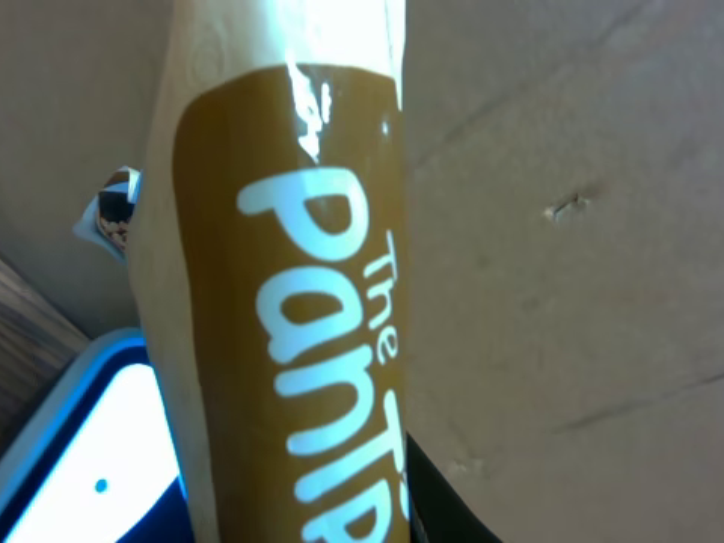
Pixel (61, 442) — depth (metres)? No need to be exact.
0.14

which of pixel (503, 204) and pixel (589, 421) does the camera see from farther away
pixel (589, 421)

Pixel (578, 266) — depth (metres)? No need to be exact.
0.19

